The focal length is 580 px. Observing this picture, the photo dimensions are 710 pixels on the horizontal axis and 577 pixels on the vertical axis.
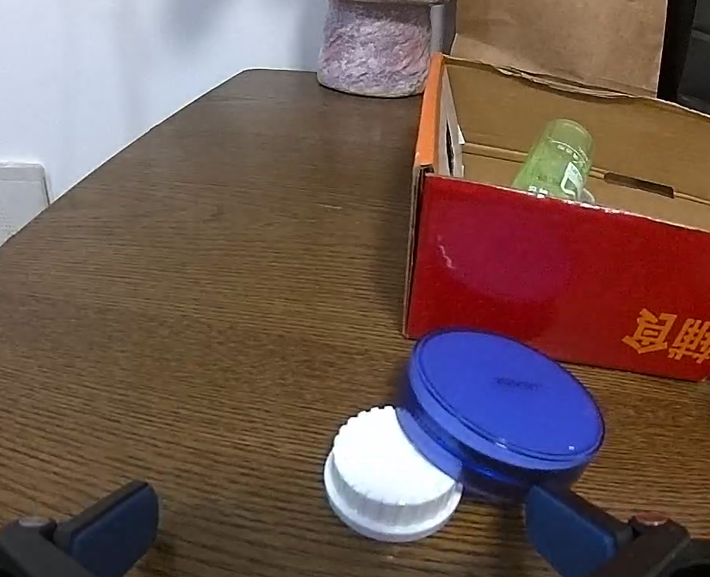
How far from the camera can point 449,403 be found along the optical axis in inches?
6.19

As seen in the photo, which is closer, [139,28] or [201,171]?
[201,171]

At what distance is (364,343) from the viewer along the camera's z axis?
0.731 ft

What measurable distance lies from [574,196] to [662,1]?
1.177ft

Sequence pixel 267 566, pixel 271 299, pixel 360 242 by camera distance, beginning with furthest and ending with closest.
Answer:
pixel 360 242, pixel 271 299, pixel 267 566

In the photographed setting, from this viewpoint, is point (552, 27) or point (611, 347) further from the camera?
point (552, 27)

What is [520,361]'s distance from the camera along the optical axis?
182mm

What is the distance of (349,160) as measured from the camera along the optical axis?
37.8 centimetres

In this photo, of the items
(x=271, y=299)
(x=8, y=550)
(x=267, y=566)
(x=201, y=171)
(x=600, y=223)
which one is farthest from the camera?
(x=201, y=171)

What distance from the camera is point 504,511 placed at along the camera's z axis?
16.0 cm

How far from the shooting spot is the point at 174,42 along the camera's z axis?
632 mm

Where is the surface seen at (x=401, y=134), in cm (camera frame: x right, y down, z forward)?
(3.5, -11.8, 42.9)

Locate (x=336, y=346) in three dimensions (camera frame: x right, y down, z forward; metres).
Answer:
(-0.007, 0.022, 0.221)

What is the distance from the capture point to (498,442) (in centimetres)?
14.9

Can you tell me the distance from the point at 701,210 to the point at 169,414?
0.385m

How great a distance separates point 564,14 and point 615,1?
0.052 meters

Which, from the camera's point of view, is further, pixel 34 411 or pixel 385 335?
pixel 385 335

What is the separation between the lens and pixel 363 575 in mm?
141

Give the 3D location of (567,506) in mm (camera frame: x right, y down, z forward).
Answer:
(47, 46, 113)

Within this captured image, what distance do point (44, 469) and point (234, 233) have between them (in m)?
0.158

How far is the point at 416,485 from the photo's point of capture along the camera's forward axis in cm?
14.8

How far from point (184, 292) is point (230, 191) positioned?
10.4cm

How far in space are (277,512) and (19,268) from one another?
0.193 meters
